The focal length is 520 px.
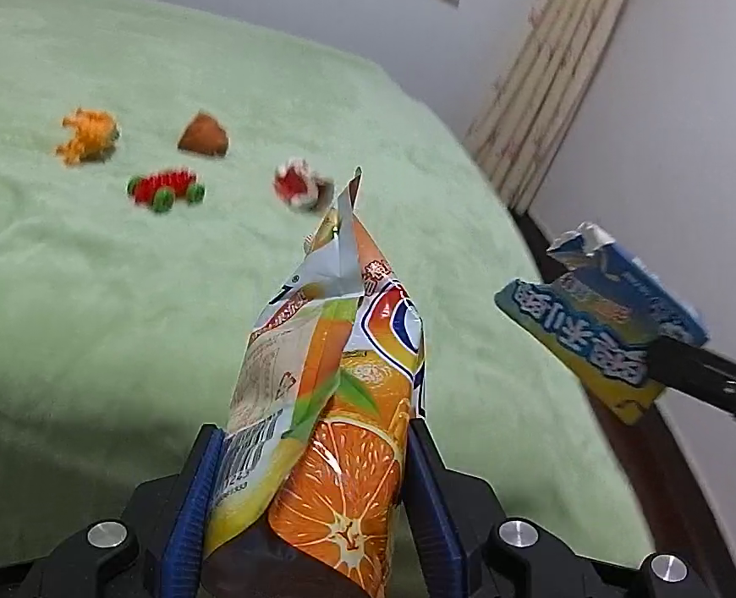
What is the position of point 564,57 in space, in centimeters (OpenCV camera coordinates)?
(96.2, -114.8, 217.4)

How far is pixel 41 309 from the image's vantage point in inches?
9.87

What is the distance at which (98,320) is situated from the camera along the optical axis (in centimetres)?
26.3

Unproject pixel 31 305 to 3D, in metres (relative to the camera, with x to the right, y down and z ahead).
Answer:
(-0.189, 0.003, 0.250)

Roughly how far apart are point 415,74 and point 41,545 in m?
2.478

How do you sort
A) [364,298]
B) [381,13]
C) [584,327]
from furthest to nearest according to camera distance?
[381,13]
[584,327]
[364,298]

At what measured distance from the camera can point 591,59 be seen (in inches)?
85.86

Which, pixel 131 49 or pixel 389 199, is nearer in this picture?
pixel 389 199

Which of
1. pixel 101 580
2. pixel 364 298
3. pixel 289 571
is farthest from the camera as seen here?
pixel 364 298

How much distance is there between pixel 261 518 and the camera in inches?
3.25

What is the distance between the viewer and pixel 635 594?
6.7 cm

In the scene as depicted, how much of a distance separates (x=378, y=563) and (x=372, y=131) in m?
0.833

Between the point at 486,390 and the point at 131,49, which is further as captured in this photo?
the point at 131,49

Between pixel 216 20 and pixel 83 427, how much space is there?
1571mm

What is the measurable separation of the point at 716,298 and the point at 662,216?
0.429 m

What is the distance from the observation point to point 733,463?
112.9cm

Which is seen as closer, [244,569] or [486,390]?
[244,569]

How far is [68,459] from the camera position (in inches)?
9.35

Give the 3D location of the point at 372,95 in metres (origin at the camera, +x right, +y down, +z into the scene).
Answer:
(0.018, -0.478, 1.158)

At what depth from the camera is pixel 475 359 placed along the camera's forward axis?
391mm

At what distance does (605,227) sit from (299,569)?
86.72 inches

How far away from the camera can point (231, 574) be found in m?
0.086

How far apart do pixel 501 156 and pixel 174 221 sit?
2.318 m
